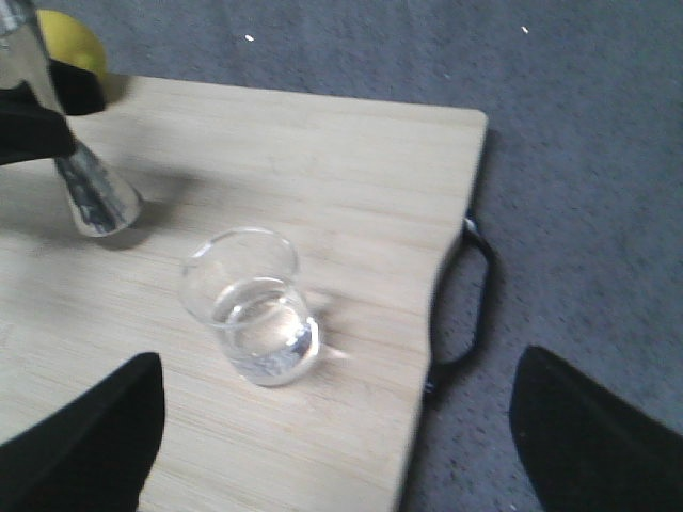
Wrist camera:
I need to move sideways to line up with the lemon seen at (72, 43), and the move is 18.8 centimetres to the left.
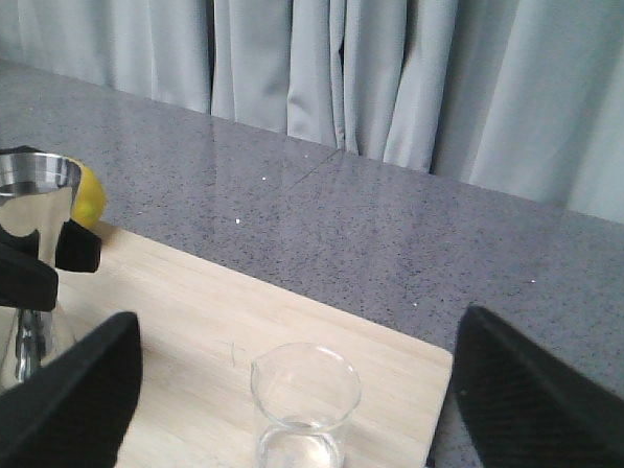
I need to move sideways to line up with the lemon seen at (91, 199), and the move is 15.8 centimetres to the left.
